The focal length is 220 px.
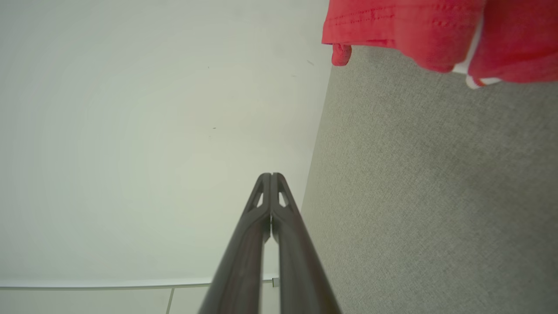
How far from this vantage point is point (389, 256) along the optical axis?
0.642ft

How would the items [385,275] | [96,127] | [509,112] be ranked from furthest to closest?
[96,127] → [385,275] → [509,112]

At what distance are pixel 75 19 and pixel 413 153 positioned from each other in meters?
0.610

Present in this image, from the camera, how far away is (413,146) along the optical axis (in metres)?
0.167

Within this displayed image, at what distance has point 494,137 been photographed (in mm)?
110

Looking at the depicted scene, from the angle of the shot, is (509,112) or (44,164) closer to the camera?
(509,112)

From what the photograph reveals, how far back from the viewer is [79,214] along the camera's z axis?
0.647m

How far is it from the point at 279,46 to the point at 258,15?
0.072 m

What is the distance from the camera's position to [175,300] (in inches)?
29.44

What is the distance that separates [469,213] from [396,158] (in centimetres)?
7.1

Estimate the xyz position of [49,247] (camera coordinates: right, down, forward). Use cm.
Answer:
(-80.9, 32.5, 70.7)

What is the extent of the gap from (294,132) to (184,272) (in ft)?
2.474

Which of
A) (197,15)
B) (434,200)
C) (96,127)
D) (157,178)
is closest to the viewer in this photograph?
(434,200)

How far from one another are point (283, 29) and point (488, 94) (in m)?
0.422

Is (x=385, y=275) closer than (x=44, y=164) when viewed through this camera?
Yes

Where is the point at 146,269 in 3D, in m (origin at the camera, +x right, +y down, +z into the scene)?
(-0.521, 0.450, 0.829)

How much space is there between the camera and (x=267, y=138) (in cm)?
58.0

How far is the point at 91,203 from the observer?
2.061 ft

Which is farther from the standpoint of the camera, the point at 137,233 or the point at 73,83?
the point at 137,233

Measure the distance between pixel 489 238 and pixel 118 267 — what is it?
3.550 feet

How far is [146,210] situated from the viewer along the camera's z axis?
667 millimetres

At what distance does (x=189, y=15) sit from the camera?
41.7 cm

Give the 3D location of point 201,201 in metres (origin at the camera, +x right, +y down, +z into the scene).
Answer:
(-0.243, 0.145, 0.672)
